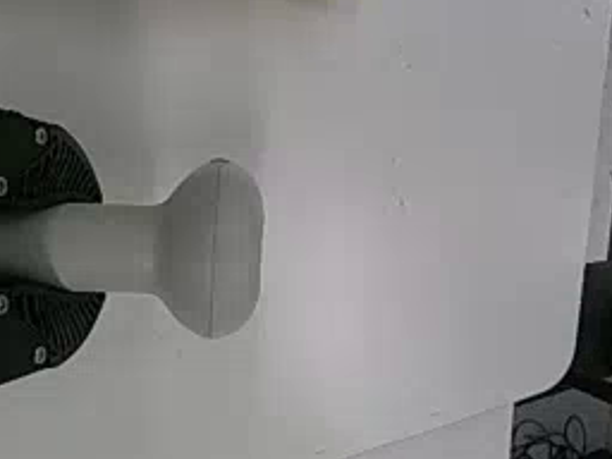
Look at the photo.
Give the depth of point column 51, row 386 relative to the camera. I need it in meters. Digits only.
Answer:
0.255
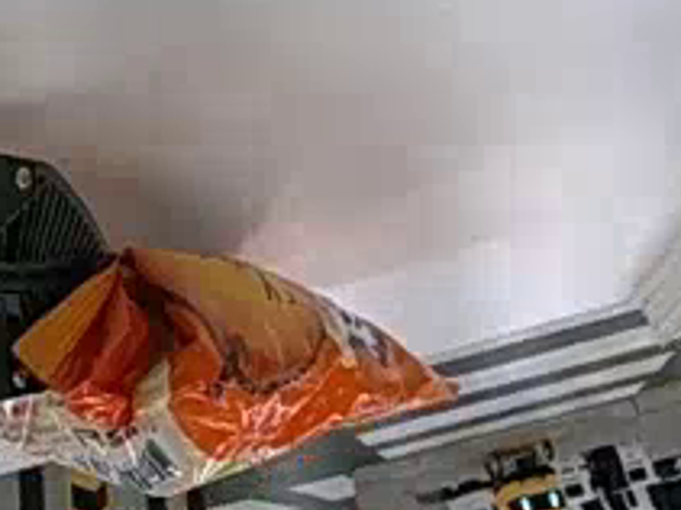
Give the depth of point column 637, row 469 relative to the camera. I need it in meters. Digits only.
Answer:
8.218
